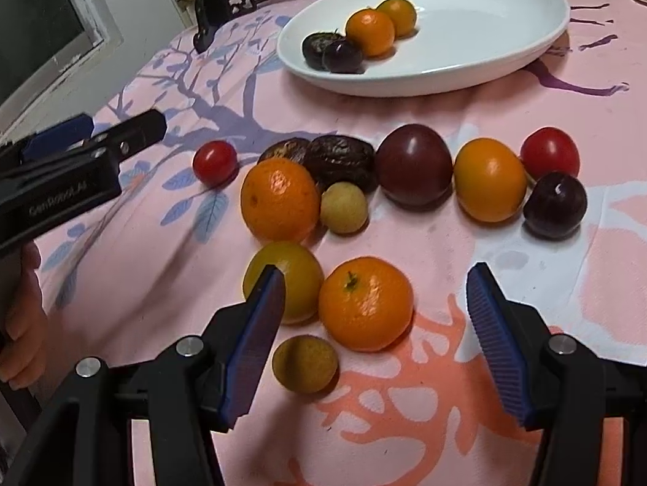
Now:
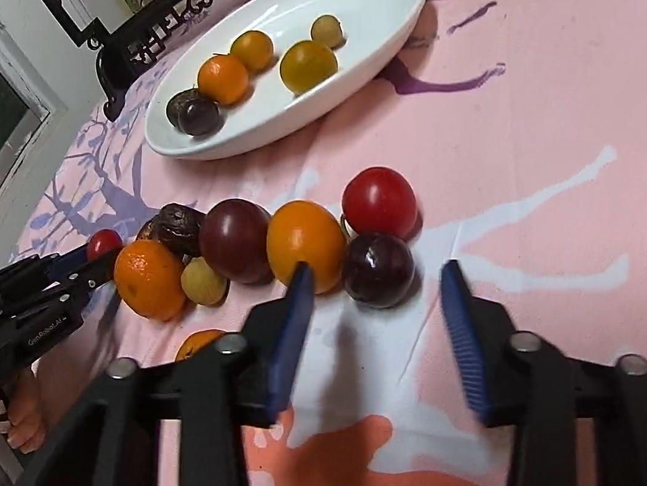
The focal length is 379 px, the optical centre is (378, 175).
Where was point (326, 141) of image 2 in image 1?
[481, 106]
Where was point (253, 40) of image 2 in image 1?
[401, 7]
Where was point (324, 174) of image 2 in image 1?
[483, 131]
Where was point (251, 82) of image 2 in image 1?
[394, 44]
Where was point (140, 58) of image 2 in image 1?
[240, 1]
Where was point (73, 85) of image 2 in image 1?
[135, 20]
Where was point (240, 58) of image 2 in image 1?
[391, 18]
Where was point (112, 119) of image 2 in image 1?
[200, 50]
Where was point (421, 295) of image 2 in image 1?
[581, 234]
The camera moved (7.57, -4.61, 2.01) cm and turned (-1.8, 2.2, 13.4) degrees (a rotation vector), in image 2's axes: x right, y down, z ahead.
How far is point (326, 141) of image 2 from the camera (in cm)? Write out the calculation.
Same point in image 1: (481, 106)
Lens distortion: small
Corrected for the turn = (481, 106) rotated by (1.8, -2.2, -13.4) degrees = (446, 74)
Shift in x = 446 − 326 = 120 px
Pixels from centre = 446 − 378 = 68 px
Depth = (focal length × move right − pixels from centre × move ahead) / shift = (379 × 7.57 − 68 × 2.01) / 120 = (2869.03 − 136.68) / 120 = 2732.35 / 120 = 22.8 cm
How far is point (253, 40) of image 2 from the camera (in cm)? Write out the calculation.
Same point in image 1: (401, 7)
Lens distortion: too large to triangulate
Estimated depth ≈ 28.2 cm
